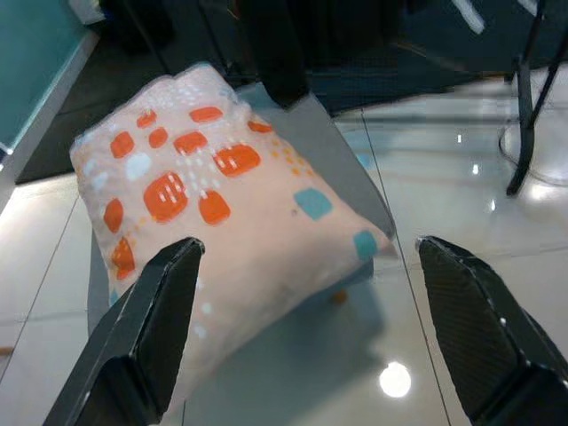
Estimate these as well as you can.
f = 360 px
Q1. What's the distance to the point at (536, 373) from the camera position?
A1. Along the camera's viewing axis, the point at (536, 373) is 0.065 meters out.

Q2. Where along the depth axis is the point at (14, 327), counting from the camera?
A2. The point at (14, 327) appears at a camera distance of 1.201 meters.

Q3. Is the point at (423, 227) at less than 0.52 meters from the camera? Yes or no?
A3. No

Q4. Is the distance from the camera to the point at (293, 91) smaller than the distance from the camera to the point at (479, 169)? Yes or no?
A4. Yes

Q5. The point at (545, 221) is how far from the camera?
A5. The range from the camera to the point at (545, 221) is 0.938 meters.

